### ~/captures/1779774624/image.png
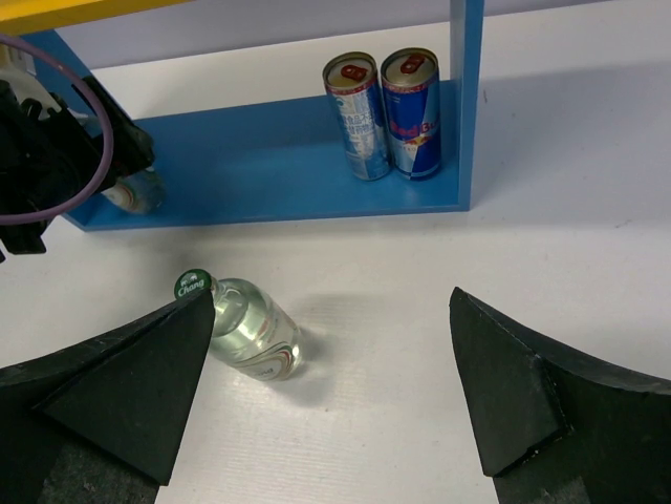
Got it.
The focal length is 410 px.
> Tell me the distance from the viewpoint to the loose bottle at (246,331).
Approx. 0.307 meters.
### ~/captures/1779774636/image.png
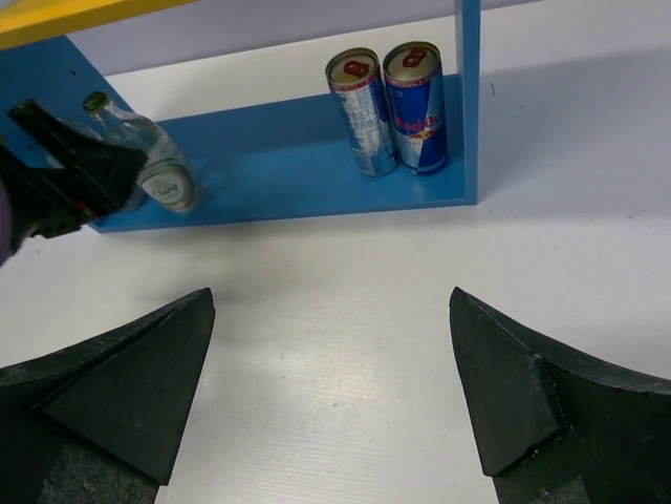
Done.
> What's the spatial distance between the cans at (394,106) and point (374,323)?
Approx. 0.210 meters.
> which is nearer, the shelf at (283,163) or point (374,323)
Point (374,323).
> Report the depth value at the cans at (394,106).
Approx. 0.390 meters.
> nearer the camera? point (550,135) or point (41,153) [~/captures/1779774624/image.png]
Point (41,153).
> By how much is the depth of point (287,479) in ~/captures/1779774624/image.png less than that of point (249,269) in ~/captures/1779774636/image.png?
0.124 meters.
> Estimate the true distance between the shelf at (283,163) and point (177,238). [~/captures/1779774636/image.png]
Approx. 0.169 meters.
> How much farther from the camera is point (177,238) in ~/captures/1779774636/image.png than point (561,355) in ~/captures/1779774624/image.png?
0.448 meters.
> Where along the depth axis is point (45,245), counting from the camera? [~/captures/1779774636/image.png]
Approx. 0.598 meters.
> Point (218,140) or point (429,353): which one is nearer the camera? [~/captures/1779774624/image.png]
Point (429,353).
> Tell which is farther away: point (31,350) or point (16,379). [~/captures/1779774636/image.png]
Point (31,350).
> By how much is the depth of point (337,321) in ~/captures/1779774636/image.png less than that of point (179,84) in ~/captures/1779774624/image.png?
0.256 meters.
